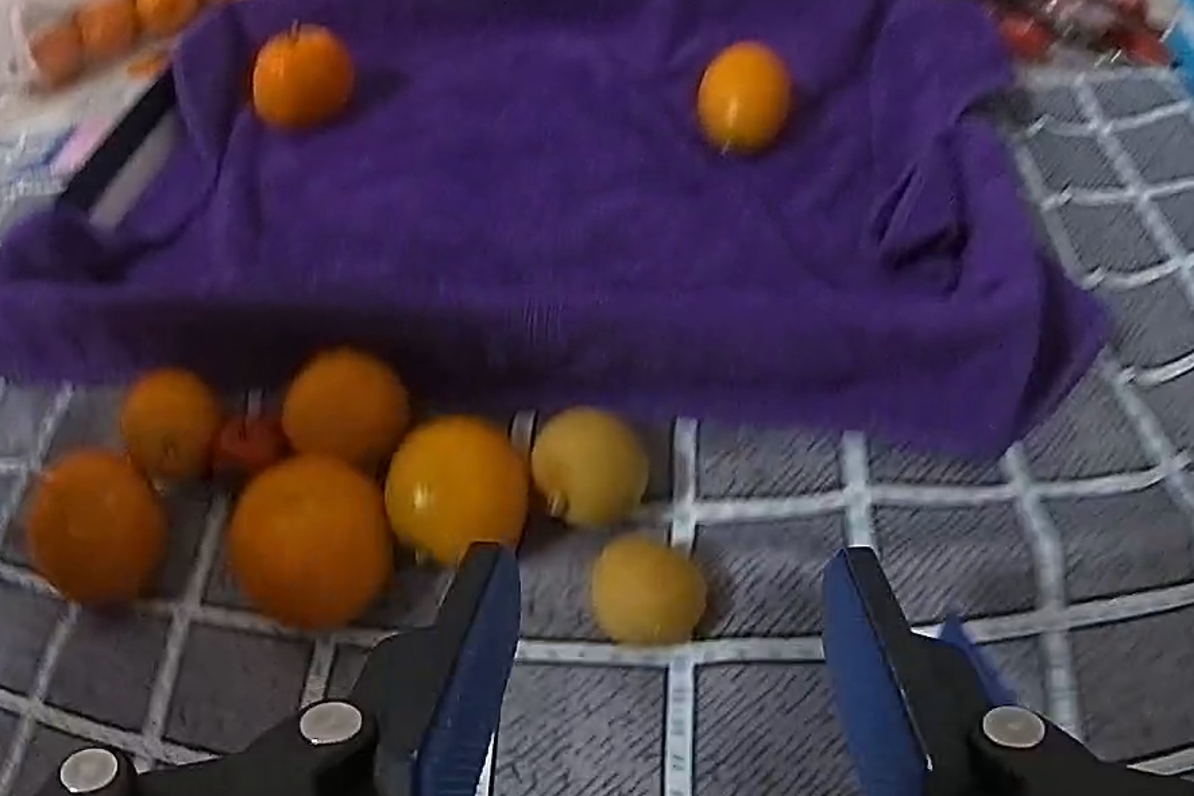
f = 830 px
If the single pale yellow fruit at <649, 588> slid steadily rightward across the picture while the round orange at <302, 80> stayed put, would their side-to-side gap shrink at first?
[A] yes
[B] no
B
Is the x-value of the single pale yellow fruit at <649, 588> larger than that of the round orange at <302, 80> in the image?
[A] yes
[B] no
A
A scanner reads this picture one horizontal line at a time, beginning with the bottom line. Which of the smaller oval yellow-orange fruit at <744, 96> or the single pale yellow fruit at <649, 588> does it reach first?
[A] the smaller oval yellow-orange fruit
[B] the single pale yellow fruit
B
